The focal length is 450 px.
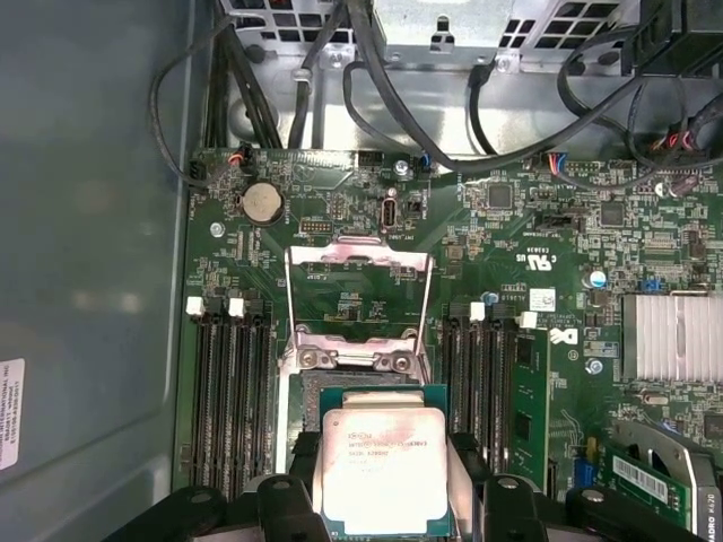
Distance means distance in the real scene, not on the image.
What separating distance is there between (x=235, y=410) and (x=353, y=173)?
0.135 m

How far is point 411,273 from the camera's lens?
0.230 metres

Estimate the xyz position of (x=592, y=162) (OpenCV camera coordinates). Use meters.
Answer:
(0.122, -0.060, 0.233)

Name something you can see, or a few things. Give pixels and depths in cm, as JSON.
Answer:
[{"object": "finned heatsink", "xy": [672, 337], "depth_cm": 21.6}, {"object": "cpu cover", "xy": [359, 258], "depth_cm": 23.1}]

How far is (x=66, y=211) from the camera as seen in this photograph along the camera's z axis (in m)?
0.143

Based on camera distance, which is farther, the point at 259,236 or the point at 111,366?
the point at 259,236

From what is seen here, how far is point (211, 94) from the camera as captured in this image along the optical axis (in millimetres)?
251

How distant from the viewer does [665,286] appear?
22.7cm

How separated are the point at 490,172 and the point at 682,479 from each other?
0.508 ft

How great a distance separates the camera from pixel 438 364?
0.226 metres

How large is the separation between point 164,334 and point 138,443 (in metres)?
0.050

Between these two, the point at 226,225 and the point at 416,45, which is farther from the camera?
the point at 226,225

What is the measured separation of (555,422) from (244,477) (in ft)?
0.517

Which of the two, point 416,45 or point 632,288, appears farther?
point 632,288

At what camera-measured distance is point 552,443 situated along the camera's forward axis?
223mm

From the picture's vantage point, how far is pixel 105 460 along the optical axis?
0.565 ft

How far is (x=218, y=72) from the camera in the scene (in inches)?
9.95

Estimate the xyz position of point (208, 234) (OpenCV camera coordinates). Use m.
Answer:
(-0.078, -0.022, 0.233)
